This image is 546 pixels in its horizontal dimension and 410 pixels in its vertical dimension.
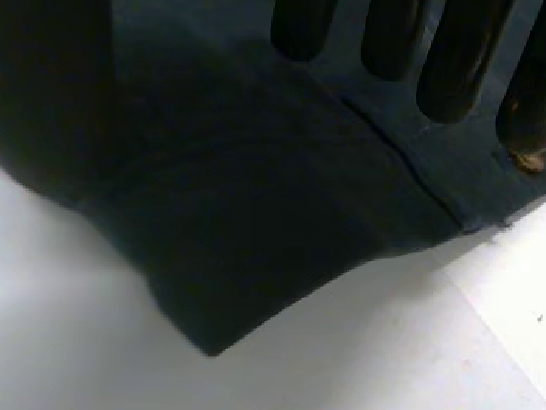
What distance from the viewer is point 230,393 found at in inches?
4.89

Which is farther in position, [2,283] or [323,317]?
[323,317]

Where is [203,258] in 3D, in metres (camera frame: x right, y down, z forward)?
(-0.015, 0.011, 0.135)

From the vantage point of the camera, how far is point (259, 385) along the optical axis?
0.128 meters

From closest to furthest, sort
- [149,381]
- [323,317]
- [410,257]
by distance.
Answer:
[149,381]
[323,317]
[410,257]

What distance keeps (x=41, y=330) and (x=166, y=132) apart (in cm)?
5.5

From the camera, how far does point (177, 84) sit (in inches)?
6.36

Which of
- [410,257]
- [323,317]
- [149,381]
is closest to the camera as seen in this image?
[149,381]

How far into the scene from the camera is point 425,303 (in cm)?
16.4

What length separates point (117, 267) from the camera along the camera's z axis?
0.132m

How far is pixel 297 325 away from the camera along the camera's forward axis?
0.141m

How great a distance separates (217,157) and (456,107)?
0.195 feet

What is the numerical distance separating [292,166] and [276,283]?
0.116 feet

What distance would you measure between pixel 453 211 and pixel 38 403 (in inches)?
5.16

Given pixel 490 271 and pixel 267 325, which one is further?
pixel 490 271

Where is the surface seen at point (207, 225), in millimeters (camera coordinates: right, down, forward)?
(-15, 5, 140)

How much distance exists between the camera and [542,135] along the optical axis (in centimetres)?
12.2

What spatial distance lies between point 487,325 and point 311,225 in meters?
0.060

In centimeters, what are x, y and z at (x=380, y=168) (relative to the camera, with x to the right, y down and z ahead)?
(3.2, -1.1, 18.1)

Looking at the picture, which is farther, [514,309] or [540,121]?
[514,309]

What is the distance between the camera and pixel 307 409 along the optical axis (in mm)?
129

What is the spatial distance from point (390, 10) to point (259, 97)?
46 mm

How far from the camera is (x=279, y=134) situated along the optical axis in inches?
6.58
